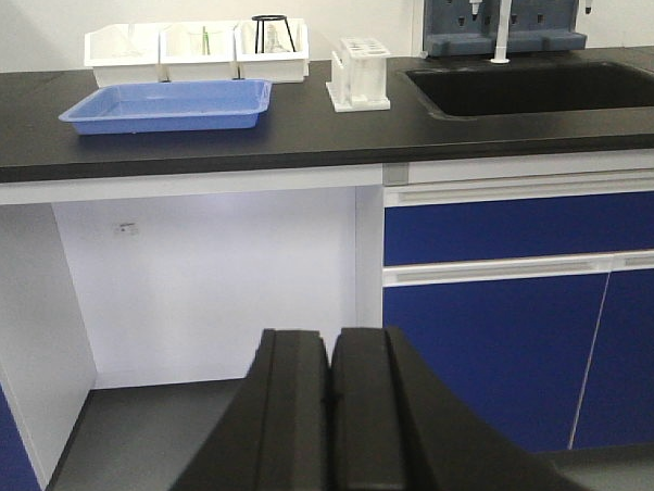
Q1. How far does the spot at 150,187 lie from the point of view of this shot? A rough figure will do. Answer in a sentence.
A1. The spot at 150,187 sits 0.77 metres from the camera.

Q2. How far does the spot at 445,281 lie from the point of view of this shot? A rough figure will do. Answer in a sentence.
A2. The spot at 445,281 sits 0.89 metres from the camera.

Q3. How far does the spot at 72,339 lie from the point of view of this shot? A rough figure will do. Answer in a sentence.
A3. The spot at 72,339 sits 1.24 metres from the camera.

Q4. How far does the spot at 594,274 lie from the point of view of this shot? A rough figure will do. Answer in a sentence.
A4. The spot at 594,274 sits 0.90 metres from the camera.

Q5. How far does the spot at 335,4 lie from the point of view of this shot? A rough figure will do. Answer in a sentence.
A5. The spot at 335,4 sits 1.35 metres from the camera.

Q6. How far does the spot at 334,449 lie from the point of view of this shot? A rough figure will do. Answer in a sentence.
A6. The spot at 334,449 sits 0.08 metres from the camera.

